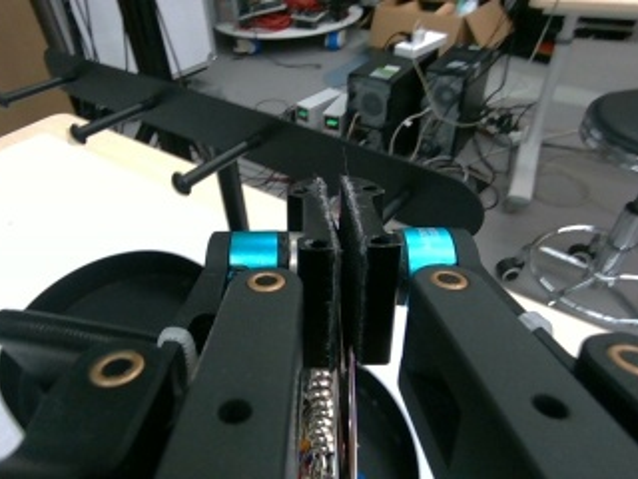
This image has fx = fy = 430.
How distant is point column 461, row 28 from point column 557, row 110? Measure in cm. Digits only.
61
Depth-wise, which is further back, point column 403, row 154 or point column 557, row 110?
point column 557, row 110
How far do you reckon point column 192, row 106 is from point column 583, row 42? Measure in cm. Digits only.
162
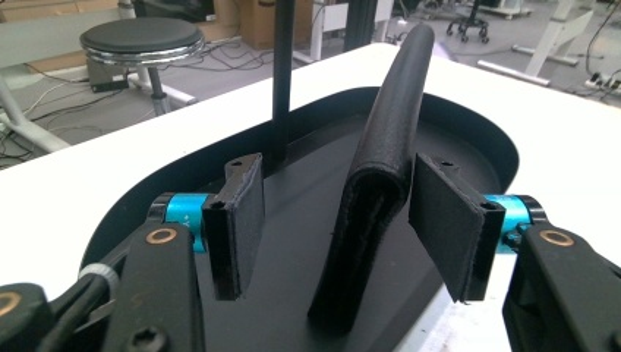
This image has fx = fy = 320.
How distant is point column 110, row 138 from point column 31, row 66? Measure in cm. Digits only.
210
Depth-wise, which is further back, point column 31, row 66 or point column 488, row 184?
point column 31, row 66
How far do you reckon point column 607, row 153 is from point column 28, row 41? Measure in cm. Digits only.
179
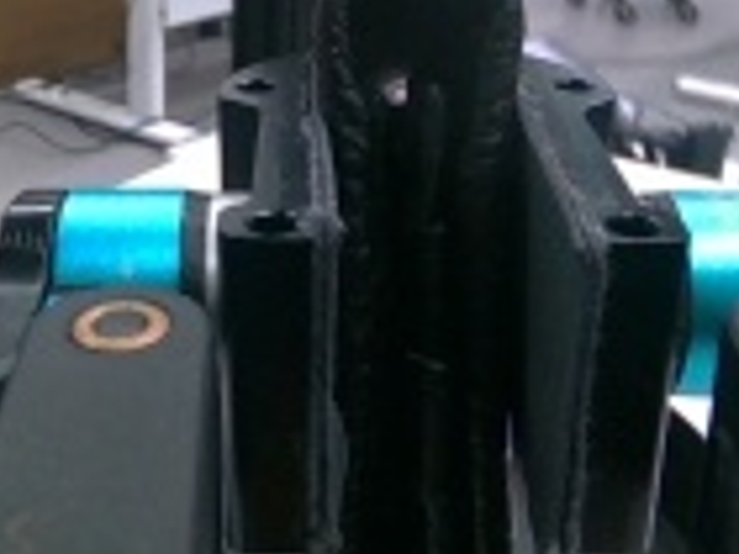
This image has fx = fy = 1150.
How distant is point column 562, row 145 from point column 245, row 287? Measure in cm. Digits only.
3
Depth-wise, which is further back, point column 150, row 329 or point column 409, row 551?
point column 409, row 551
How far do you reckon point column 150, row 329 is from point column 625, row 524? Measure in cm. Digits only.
4
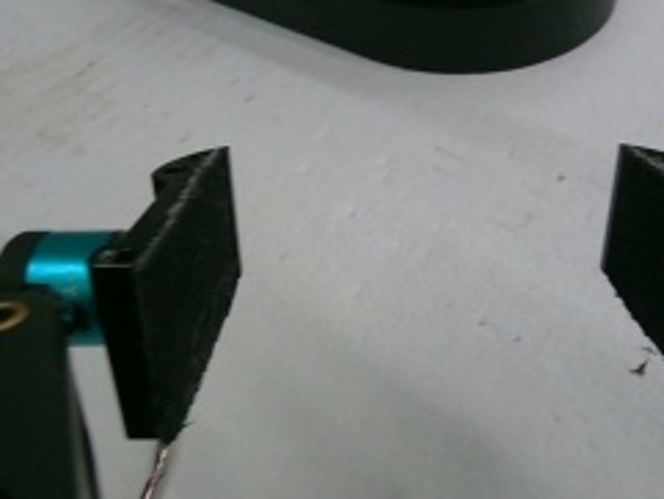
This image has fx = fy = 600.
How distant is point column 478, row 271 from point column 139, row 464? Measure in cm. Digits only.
11
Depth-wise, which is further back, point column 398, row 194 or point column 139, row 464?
point column 398, row 194
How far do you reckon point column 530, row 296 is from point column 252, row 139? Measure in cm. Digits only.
12
